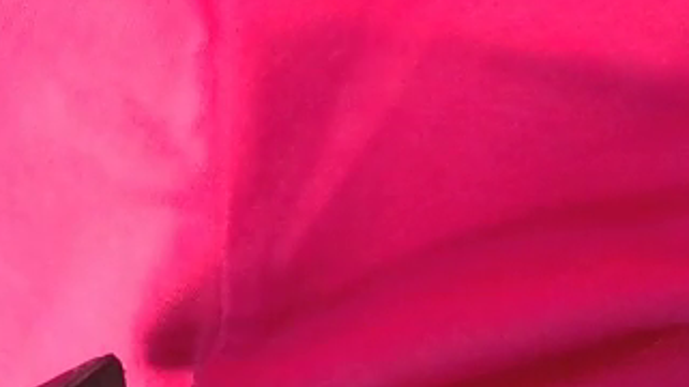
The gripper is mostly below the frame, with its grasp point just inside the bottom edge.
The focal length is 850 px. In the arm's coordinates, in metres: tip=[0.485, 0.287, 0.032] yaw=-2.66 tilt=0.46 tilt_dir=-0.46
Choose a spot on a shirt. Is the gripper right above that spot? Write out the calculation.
Shirt: at (494, 188)
Going straight down, the gripper lands at: (350, 375)
Offset right in the image ≈ 0.023 m
Offset up in the image ≈ 0.034 m
Image right, in the arm's axes = (cos(yaw), sin(yaw)) = (cos(-2.66), sin(-2.66)) = (-0.886, -0.463)
Image up, in the arm's axes = (-sin(yaw), cos(yaw)) = (0.463, -0.886)
Move = offset right · image right + offset up · image up = 0.023 · (-0.886, -0.463) + 0.034 · (0.463, -0.886) = (-0.005, -0.041) m
Goal = tip + move = (0.485, 0.287) + (-0.005, -0.041) = (0.480, 0.246) m
Distance to move = √((-0.005)² + (-0.041)²) = 0.041 m
Lined up (within 0.02 m)? 0.041 ≥ 0.02, so no
